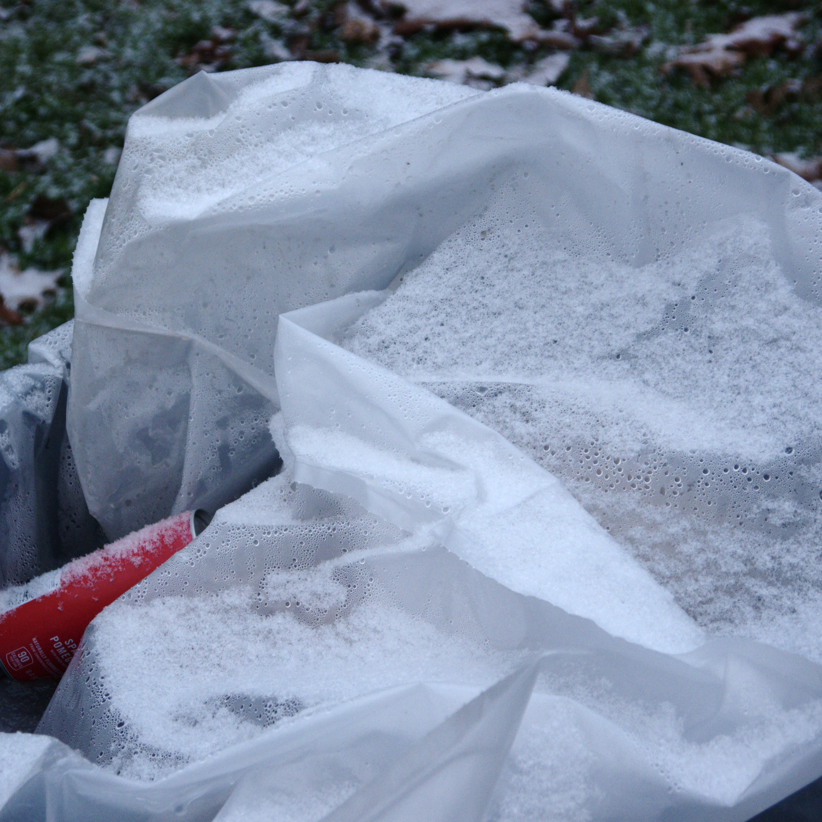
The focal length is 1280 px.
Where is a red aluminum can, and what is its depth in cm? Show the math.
Location: (84, 597)
Edge pixels: (0, 663), (202, 511)
Size in the image = √((202 - 0)² + (663 - 511)²) = 253 px
Physical size ≈ 14.5 cm
Depth = focal length · physical size / size in the image = 1280 · 14.5 / 253 = 73.4 cm
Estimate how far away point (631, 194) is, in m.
0.699
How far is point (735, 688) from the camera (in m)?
0.557
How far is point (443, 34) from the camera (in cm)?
153.2
